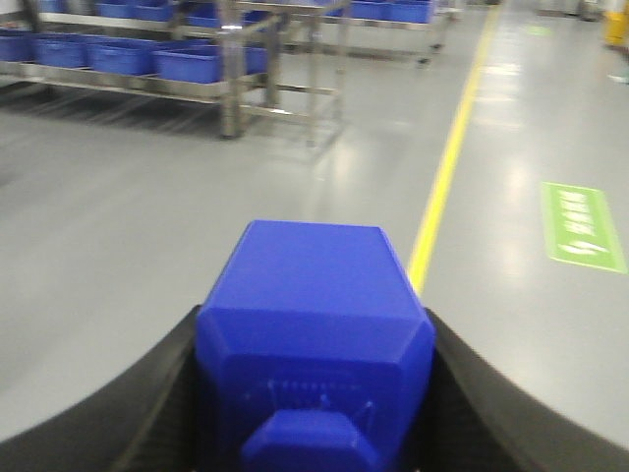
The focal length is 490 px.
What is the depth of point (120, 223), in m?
2.119
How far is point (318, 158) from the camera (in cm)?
275.6
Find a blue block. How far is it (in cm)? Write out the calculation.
Pixel: (313, 322)
Endpoints: (197, 346), (432, 346)
Span in the image = 432 − 197 = 235 px
True span ≈ 4.5 cm
Distance = focal length × true span / span in the image = 490 × 4.5 / 235 = 9.4 cm
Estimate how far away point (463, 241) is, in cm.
201.7
